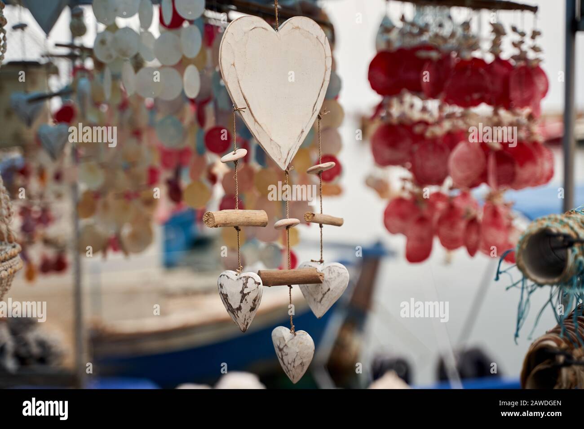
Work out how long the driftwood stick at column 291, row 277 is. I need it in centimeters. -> ~6.2 centimetres
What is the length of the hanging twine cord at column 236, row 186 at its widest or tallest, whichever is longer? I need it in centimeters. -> ~16.5 centimetres
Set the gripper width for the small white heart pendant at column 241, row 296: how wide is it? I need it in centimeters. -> ~3.9 centimetres
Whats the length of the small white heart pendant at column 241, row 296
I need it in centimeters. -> ~5.6 centimetres
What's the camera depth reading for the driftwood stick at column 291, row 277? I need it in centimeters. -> ~84.6 centimetres
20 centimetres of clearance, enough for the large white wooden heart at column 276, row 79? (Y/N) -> Y
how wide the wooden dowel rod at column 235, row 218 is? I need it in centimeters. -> ~1.5 centimetres
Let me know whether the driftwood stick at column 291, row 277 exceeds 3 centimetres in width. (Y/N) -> N
